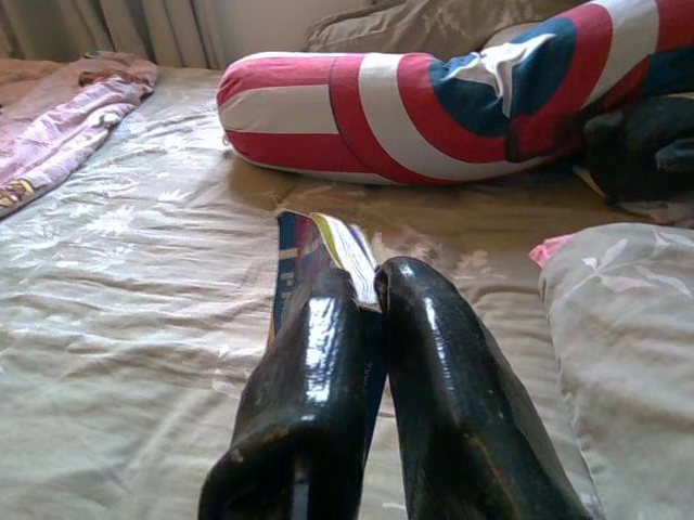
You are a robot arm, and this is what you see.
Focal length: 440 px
How big is the depth gap between pixel 475,47 and pixel 462,121?
47.4 cm
Tell me how far into the scene pixel 519,394 sits, measured from the camera.
6.4 cm
How far from pixel 519,394 is pixel 638,403?
32.4 cm
Based on this photo, what's the distance between pixel 405,92 and pixel 322,151?
15.6 cm
Camera distance of pixel 405,92?
62.8 cm
